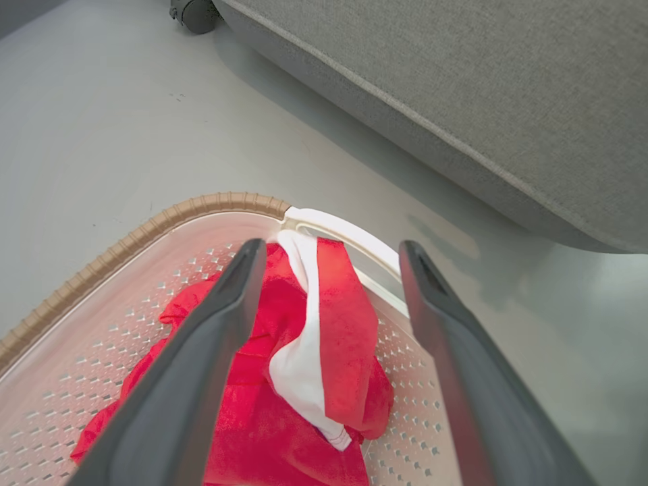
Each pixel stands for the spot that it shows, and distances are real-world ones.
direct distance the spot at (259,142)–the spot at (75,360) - 11.5 inches
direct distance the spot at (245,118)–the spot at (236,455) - 14.0 inches
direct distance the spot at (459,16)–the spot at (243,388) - 11.7 inches
